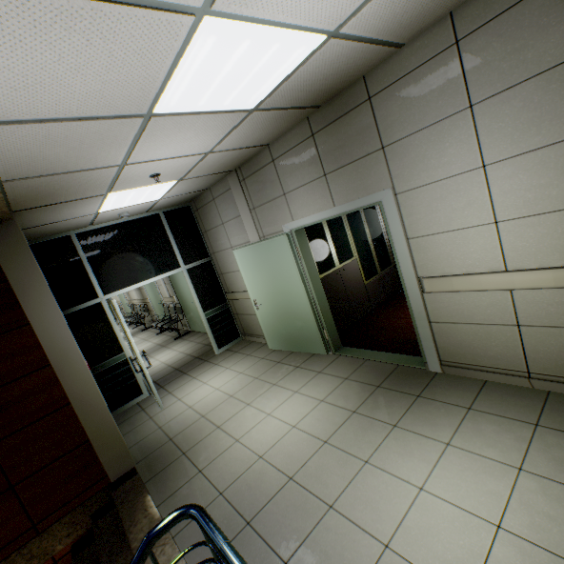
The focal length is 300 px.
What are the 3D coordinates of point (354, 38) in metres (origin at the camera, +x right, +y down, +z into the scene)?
(0.53, -1.79, 2.23)

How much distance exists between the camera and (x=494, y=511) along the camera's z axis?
2036 millimetres

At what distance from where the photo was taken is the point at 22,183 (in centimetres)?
263

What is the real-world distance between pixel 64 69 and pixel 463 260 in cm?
330

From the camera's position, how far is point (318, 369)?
4603 mm

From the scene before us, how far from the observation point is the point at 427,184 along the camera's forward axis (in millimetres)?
2932

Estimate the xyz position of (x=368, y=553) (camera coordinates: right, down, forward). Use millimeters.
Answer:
(568, 1792, 2044)

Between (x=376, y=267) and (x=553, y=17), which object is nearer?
(x=553, y=17)

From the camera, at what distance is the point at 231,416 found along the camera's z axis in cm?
415

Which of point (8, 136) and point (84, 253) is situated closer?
point (8, 136)

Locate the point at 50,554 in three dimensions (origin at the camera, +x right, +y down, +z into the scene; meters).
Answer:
(-2.49, 2.92, 3.26)

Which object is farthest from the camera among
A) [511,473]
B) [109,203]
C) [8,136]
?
[109,203]

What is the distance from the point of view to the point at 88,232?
17.6 ft

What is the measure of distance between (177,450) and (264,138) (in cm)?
408

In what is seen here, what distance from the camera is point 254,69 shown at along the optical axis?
2.13 meters

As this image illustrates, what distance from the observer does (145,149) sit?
2.84 m

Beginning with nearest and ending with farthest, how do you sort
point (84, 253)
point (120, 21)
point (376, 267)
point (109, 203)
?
1. point (120, 21)
2. point (109, 203)
3. point (84, 253)
4. point (376, 267)

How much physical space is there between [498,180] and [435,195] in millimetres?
505

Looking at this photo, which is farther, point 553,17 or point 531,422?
point 531,422

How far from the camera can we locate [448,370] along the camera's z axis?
350cm

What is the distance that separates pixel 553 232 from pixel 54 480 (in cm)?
537

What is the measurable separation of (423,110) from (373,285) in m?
3.69

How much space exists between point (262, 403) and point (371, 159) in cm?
336
